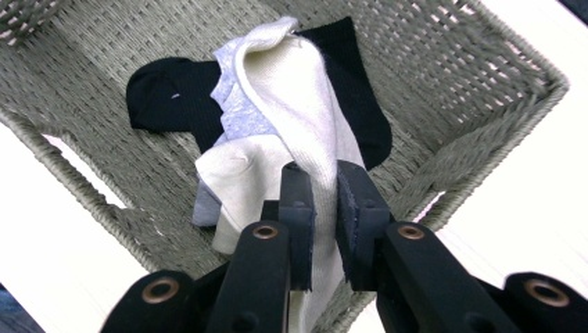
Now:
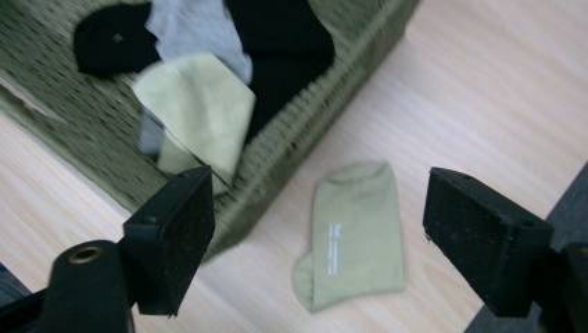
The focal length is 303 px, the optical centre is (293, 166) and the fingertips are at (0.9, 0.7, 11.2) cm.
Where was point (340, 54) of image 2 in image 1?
[398, 146]
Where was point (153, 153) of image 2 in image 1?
[205, 225]
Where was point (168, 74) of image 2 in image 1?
[235, 157]
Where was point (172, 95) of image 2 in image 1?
[236, 178]
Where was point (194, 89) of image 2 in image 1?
[258, 173]
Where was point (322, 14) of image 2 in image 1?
[383, 101]
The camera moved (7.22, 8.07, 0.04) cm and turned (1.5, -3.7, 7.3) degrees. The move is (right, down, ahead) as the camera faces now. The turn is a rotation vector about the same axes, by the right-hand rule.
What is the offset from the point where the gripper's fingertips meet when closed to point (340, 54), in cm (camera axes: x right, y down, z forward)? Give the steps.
Match in image 1: (398, 146)
Lens distortion: small
With the camera's turn undone = (398, 146) rotated by (-1.5, 3.7, -7.3) degrees = (417, 139)
Parallax in y = 139 - 54 = 85 px
Pixels from centre = 139 - 166 = -27 px
Depth = (focal length * move down - pixels from centre * move ahead) / parallax = (303 * 8.07 - (-27) * 0.04) / 85 = (2445.21 - (-1.08)) / 85 = 2446.29 / 85 = 28.8 cm
Right of the camera = (x - centre x) * depth / focal length = (340 - 293) * 28.8 / 303 = 4.5 cm
Down from the camera = (y - centre y) * depth / focal length = (54 - 166) * 28.8 / 303 = -10.6 cm
Offset = (right, down, depth) - fingertips = (4.5, -10.6, 28.8) - (0.9, 0.7, 11.2) = (3.6, -11.3, 17.6) cm
Between the fingers? no
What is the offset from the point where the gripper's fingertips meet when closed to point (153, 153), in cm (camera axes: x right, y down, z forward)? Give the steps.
Match in image 1: (205, 225)
Lens distortion: small
With the camera's turn undone = (205, 225) rotated by (-1.5, 3.7, -7.3) degrees = (234, 242)
Parallax in y = 242 - 153 = 89 px
Pixels from centre = 242 - 166 = 76 px
Depth = (focal length * move down - pixels from centre * move ahead) / parallax = (303 * 8.07 - 76 * 0.04) / 89 = (2445.21 - 3.04) / 89 = 2442.17 / 89 = 27.4 cm
Right of the camera = (x - centre x) * depth / focal length = (153 - 293) * 27.4 / 303 = -12.7 cm
Down from the camera = (y - centre y) * depth / focal length = (153 - 166) * 27.4 / 303 = -1.2 cm
Offset = (right, down, depth) - fingertips = (-12.7, -1.2, 27.4) - (0.9, 0.7, 11.2) = (-13.6, -1.9, 16.2) cm
Between the fingers? no
